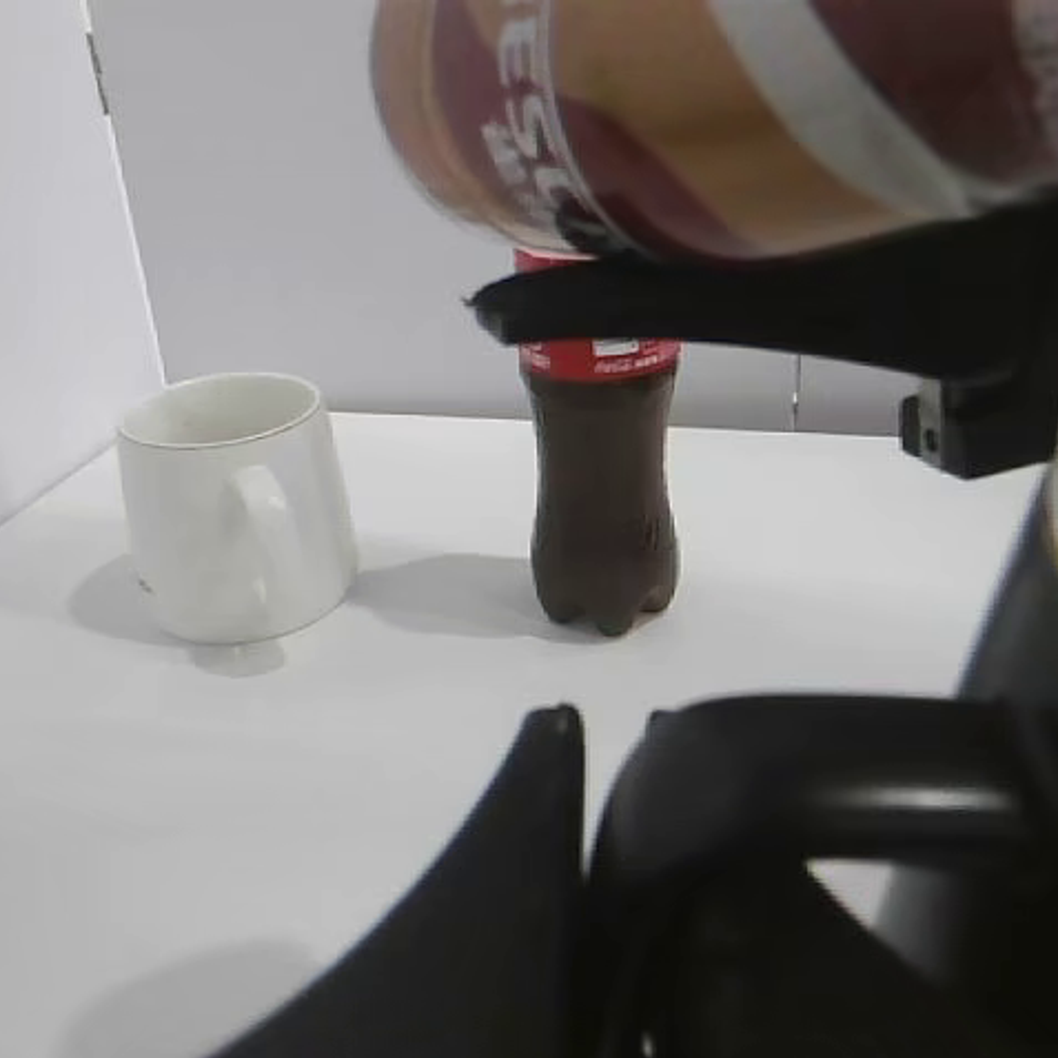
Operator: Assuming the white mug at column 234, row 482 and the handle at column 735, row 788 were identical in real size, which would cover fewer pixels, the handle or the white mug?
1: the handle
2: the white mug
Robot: 2
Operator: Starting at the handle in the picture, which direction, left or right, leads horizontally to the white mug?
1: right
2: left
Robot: 2
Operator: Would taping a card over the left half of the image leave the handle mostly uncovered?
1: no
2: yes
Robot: 2
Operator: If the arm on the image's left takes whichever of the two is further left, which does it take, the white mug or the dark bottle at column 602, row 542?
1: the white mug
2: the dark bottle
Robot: 1
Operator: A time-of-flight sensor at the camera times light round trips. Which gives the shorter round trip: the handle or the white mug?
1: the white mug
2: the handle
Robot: 2
